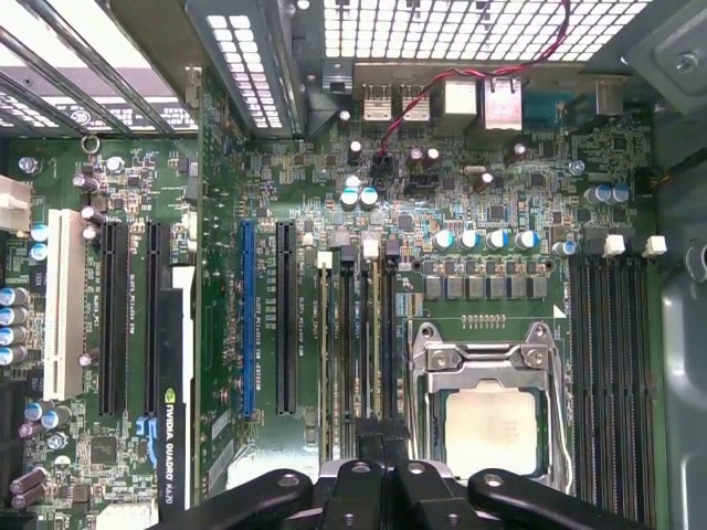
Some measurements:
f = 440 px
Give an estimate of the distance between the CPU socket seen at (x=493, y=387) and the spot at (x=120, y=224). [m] 0.191
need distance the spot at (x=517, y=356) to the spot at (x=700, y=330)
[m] 0.083
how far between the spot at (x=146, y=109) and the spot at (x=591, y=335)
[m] 0.231
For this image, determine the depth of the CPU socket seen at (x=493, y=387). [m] 0.206
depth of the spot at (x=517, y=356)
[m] 0.211
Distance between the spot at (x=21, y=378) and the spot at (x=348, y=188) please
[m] 0.178
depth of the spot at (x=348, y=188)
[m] 0.207
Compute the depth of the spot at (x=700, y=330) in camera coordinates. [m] 0.200
